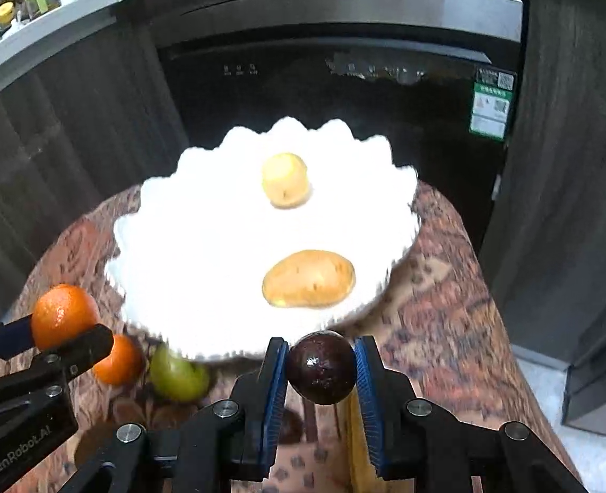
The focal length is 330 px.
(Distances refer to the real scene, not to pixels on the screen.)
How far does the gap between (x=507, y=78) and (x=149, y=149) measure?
655 mm

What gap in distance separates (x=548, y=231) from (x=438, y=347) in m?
0.29

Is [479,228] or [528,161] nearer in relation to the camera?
[528,161]

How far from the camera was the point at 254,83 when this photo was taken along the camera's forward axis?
463mm

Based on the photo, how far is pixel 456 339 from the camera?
0.23 meters

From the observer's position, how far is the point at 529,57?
0.781 ft

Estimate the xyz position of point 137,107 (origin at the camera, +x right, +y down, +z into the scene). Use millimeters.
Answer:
(-340, -285, 562)

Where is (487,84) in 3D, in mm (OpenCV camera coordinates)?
(201, -183, 288)

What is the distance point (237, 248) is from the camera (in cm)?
32.9

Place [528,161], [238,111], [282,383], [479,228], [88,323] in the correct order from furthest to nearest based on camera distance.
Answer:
[238,111] → [479,228] → [528,161] → [88,323] → [282,383]

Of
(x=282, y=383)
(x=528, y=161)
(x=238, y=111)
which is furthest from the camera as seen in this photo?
(x=238, y=111)

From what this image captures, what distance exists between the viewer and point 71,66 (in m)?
0.40

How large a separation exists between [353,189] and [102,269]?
31.9 centimetres

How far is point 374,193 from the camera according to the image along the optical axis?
0.30m

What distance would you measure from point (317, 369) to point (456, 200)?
0.40m

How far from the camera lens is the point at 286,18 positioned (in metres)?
0.35

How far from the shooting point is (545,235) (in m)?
0.37

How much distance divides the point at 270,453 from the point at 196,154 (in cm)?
35.9

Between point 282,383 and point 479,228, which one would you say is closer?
point 282,383

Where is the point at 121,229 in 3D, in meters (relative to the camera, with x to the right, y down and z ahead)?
(-0.182, -0.019, 0.293)

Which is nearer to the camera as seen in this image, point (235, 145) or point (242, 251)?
point (242, 251)

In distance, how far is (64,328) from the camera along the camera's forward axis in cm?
13.3

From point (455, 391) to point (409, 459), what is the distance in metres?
0.17
